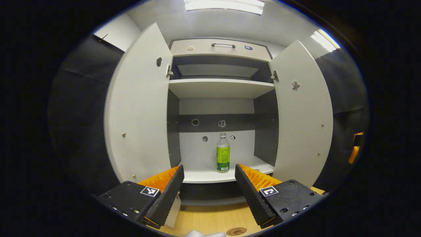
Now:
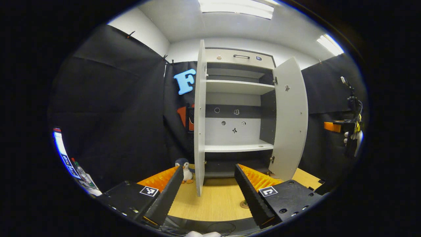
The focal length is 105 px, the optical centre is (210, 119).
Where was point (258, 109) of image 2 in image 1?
[251, 117]
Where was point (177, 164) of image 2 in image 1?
hidden
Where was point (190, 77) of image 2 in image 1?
hidden
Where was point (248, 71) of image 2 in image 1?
[234, 67]
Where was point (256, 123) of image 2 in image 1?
[248, 137]
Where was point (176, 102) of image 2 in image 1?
hidden
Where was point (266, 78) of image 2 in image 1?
[261, 75]
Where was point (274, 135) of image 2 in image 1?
[275, 152]
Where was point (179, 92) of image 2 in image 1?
hidden
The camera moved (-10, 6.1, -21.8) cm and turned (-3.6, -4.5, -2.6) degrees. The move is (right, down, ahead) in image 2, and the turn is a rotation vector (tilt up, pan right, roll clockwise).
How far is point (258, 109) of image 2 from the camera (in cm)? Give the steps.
In image 1: (251, 117)
Lens distortion: too large to triangulate
Estimated depth ≈ 84.4 cm
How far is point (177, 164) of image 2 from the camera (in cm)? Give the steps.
In image 1: hidden, so can't triangulate
Estimated depth ≈ 65.0 cm
